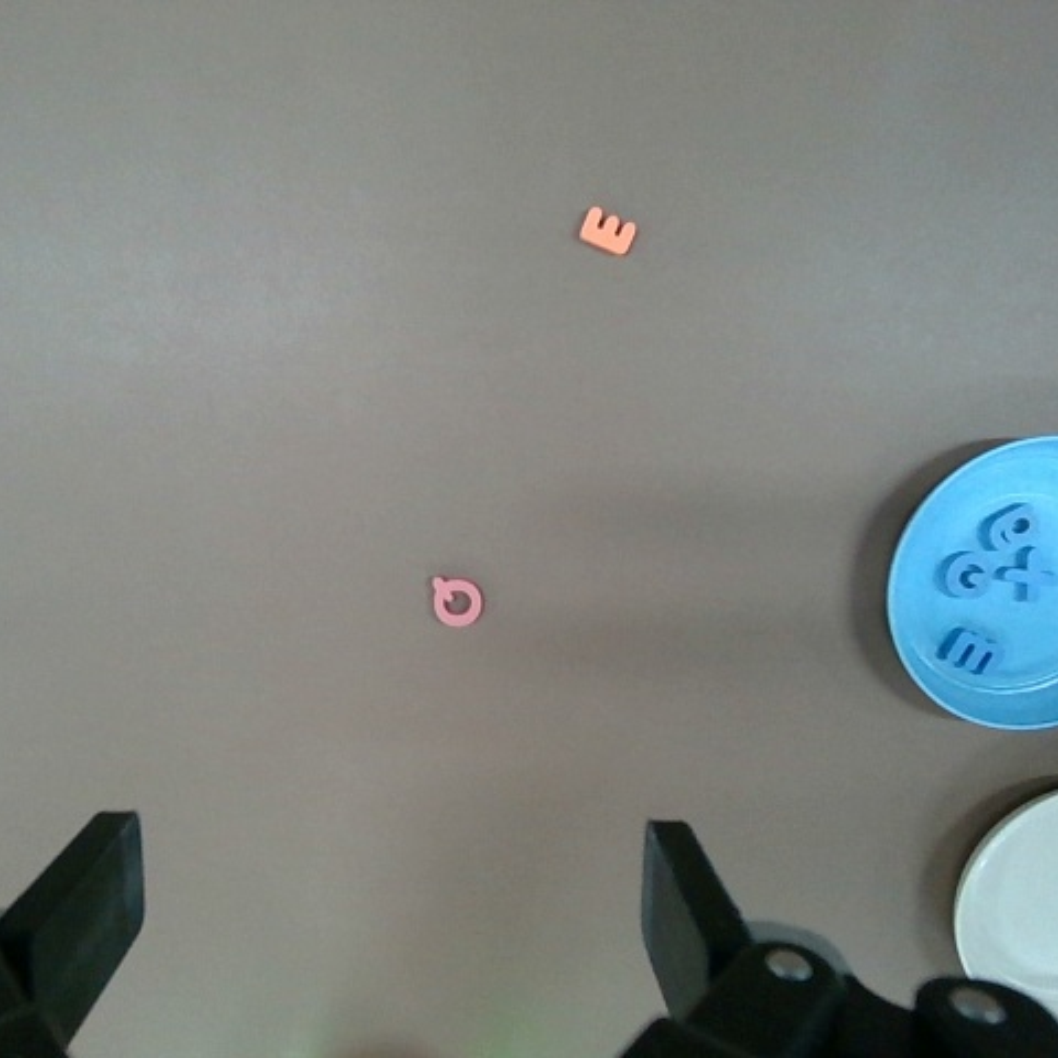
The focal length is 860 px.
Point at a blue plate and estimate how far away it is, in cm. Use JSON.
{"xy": [1017, 585], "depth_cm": 57.0}
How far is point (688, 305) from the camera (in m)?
0.55
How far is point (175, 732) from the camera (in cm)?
60.5
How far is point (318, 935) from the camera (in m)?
0.63
